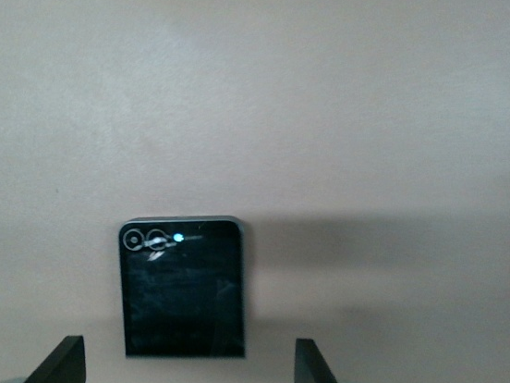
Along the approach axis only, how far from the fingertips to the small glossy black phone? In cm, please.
approx. 3.9cm
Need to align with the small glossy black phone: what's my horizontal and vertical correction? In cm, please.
left by 0.9cm, up by 3.0cm
